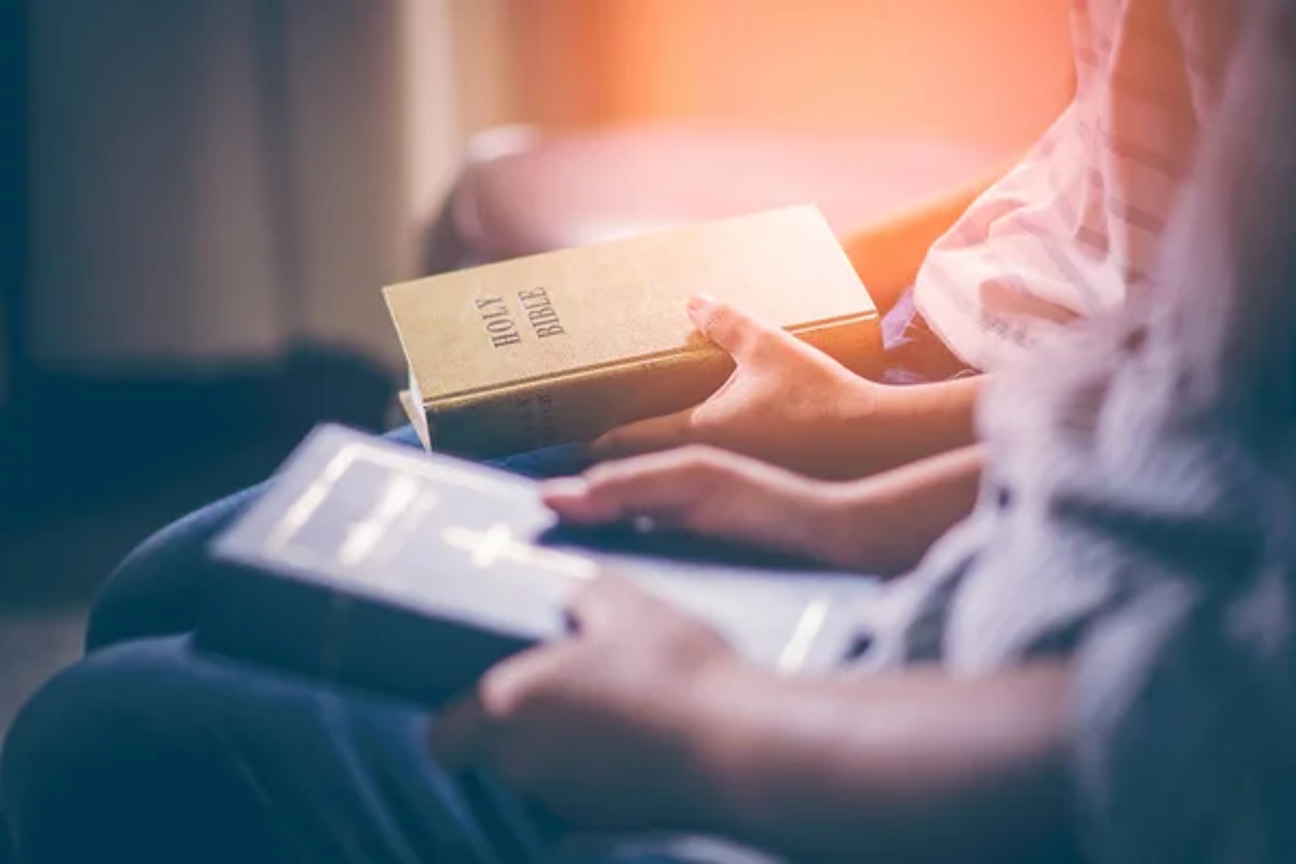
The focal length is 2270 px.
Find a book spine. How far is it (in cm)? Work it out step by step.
Location: (614, 394)
Edges: (428, 437), (878, 338)
Size in the image = √((878 - 428)² + (437 - 338)²) = 461 px
Physical size ≈ 18.2 cm
Depth = focal length × physical size / size in the image = 2270 × 18.2 / 461 = 89.6 cm
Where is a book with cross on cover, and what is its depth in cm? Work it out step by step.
Location: (469, 575)
Edges: (217, 556), (865, 601)
Size in the image = √((865 - 217)² + (601 - 556)²) = 650 px
Physical size ≈ 21.5 cm
Depth = focal length × physical size / size in the image = 2270 × 21.5 / 650 = 75.1 cm
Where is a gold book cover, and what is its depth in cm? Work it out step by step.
Location: (616, 329)
Edges: (409, 376), (854, 273)
Size in the image = √((854 - 409)² + (376 - 273)²) = 457 px
Physical size ≈ 18.5 cm
Depth = focal length × physical size / size in the image = 2270 × 18.5 / 457 = 91.9 cm
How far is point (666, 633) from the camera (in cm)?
71.1
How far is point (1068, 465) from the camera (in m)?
0.695
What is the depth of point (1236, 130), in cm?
68.6
